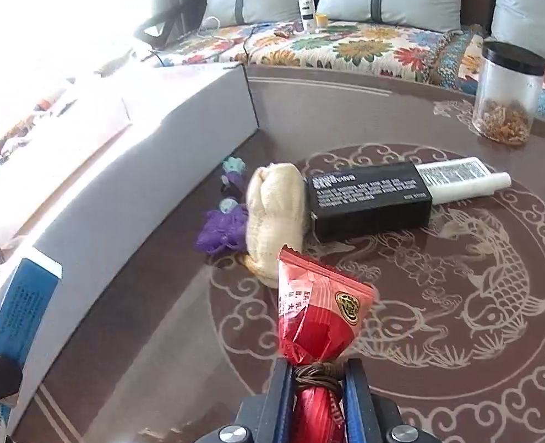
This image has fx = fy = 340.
Point 147,293 lies at roughly 11.9 inches from the camera.
Looking through the camera, point 354,36 is about 37.6 inches away.
Point 283,102 is at a depth of 20.1 inches.
The estimated distance from point 472,288 to point 354,36 is 38.5 inches.
From the viewpoint of this photo, point 362,242 is 11.2 inches away.
The estimated depth of point 472,288 from the camera is 9.0 inches.
In this photo, of point 365,68 and point 112,208, the one closer to the camera is point 112,208.
